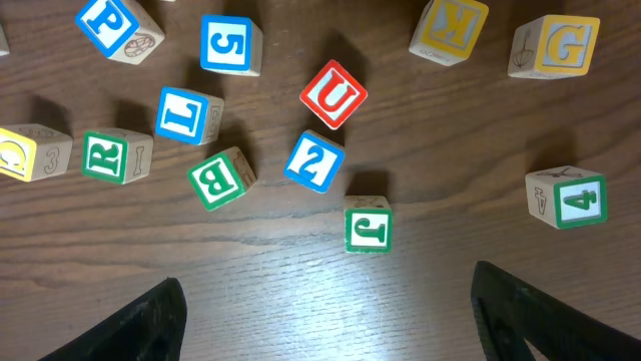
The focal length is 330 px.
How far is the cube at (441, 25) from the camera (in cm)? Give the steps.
Real size: about 3.3 cm
Opposite edges: (421, 17), (476, 40)
Apparent size = sqrt((476 - 421)^2 + (40 - 17)^2) = 60 px
Distance = focal length * real size / apparent size = 330 * 3.3 / 60 = 18.1 cm
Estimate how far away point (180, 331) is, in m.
0.093
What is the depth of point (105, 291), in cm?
26.4
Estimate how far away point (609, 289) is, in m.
0.239
